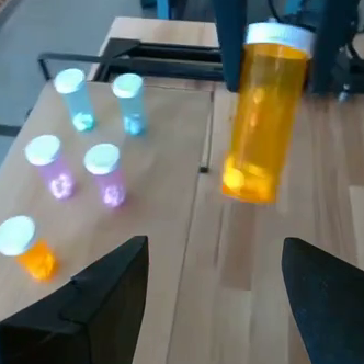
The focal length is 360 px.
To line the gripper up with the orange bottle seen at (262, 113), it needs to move 0.016 metres to the right.
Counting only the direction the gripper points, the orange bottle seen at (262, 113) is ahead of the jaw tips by 0.035 metres.
